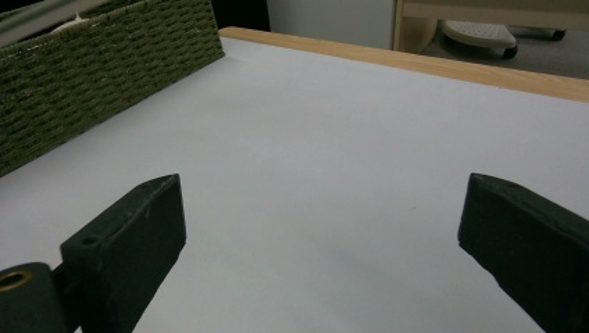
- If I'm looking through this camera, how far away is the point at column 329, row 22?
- 1.576 meters
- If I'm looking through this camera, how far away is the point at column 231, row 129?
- 0.366 meters
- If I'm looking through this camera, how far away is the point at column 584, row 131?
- 0.283 meters
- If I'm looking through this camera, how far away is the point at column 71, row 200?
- 0.311 meters
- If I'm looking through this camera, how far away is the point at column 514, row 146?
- 0.281 meters
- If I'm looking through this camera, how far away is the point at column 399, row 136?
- 0.314 meters
